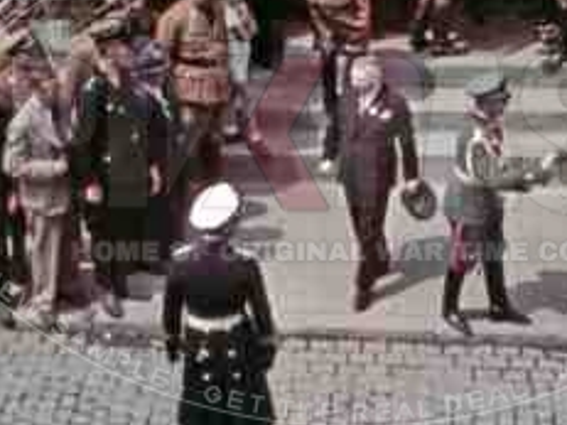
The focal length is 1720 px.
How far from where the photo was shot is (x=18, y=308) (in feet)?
35.9

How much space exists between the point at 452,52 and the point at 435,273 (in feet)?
9.24

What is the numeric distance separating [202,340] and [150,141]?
2421 millimetres

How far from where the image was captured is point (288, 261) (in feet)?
38.0

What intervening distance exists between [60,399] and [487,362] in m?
2.54

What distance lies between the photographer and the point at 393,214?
11.9 meters

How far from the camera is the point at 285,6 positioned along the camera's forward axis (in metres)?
14.2

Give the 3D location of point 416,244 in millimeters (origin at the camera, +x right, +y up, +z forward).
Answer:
(901, -217, 11673)

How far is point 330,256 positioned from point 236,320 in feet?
10.1

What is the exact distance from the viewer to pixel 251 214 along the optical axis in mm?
12157

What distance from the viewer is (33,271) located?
10917 millimetres

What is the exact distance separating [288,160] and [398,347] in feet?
8.09

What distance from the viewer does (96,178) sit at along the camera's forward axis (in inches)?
420

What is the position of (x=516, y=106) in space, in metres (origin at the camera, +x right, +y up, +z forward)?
(1.76, 0.79, 12.90)

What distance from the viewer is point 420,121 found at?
12713 millimetres

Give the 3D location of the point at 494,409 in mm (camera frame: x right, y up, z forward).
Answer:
(1203, -1118, 9793)

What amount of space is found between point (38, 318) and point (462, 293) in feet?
8.85

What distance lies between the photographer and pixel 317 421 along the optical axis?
9692mm
